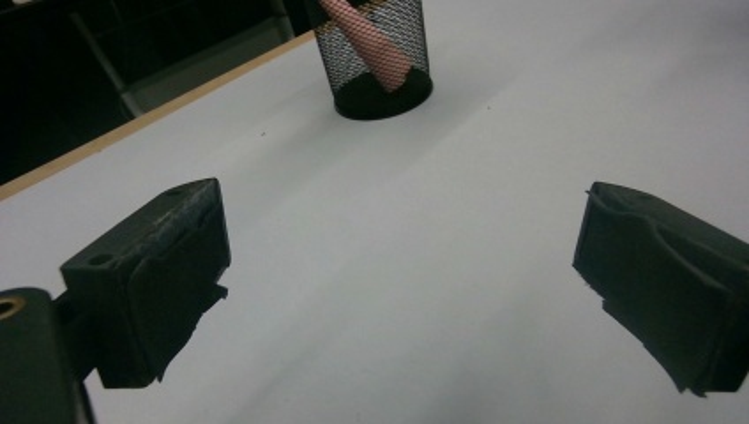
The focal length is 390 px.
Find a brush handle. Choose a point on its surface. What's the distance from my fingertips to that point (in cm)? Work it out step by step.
Where the fingertips would meet: pixel (408, 219), depth ≈ 11.2 cm
Brush handle: pixel (385, 60), depth ≈ 26.7 cm
Forward = object depth − fingertip depth = 26.7 − 11.2 = 15.5 cm
Right of the fingertips ≈ -0.2 cm
Down from the fingertips ≈ -10.8 cm
Straight-line distance = √(forward² + right² + down²) = √(15.5² + (-0.2)² + (-10.8)²) = 18.9 cm
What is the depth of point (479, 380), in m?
0.138
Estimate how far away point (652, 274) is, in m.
0.071
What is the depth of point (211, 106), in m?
0.384
